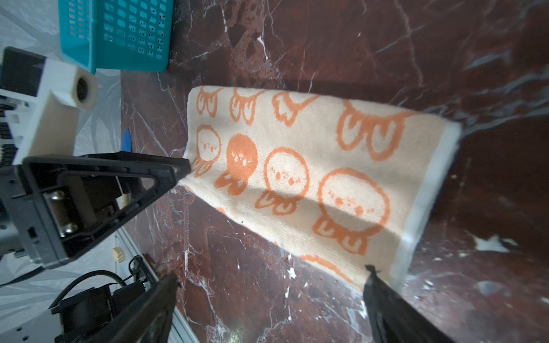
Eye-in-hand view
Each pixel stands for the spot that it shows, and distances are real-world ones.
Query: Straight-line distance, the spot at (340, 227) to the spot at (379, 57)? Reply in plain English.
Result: Around 115 millimetres, point to point.
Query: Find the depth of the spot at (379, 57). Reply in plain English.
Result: 134 millimetres.
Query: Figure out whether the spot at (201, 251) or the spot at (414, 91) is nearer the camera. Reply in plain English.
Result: The spot at (414, 91) is in front.
